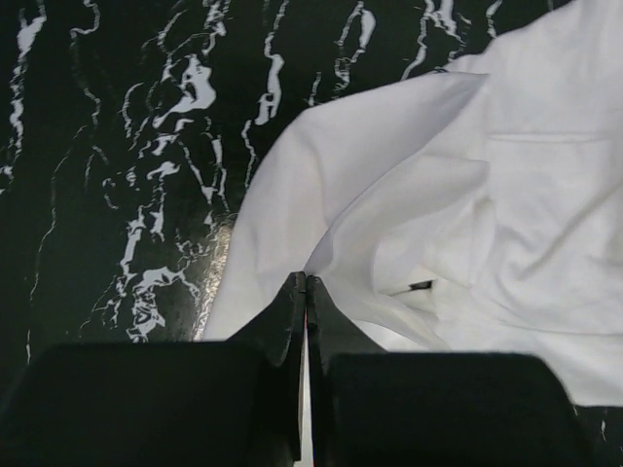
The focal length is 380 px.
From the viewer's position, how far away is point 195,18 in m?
0.27

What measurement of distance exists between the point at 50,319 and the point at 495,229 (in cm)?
32.7

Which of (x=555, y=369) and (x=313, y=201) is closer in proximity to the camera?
(x=313, y=201)

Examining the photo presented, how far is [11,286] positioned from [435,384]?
329 millimetres

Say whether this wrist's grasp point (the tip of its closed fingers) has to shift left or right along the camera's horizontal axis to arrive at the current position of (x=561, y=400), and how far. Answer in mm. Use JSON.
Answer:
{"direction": "right", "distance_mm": 23}

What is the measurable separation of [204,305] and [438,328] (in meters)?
0.17

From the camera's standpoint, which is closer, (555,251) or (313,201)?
(313,201)

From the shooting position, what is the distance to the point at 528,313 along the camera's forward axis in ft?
0.90

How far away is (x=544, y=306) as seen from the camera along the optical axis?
277mm

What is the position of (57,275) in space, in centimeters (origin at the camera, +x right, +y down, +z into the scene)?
(-18.3, 2.8, 27.0)

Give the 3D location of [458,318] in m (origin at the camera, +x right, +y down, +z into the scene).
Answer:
(0.104, 0.058, 0.270)

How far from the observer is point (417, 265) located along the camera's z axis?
25.3cm

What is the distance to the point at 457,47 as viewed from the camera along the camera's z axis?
0.28 m

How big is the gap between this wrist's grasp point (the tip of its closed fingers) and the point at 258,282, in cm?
11.5

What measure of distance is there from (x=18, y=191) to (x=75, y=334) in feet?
0.36

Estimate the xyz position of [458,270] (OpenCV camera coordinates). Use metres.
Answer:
(0.100, 0.023, 0.261)

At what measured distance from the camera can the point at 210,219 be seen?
27.2 centimetres

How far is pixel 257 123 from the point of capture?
27.2cm

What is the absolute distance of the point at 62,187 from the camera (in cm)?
27.0

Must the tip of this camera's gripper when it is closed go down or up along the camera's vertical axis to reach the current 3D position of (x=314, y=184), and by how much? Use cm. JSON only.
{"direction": "up", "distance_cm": 5.4}

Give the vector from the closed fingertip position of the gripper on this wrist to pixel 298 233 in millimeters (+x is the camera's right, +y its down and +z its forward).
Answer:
(-8, -22, 102)

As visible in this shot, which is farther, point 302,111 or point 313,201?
point 302,111

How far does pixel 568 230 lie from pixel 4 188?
16.17 inches

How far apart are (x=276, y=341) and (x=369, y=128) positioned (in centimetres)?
19.1

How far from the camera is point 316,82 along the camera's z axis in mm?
273
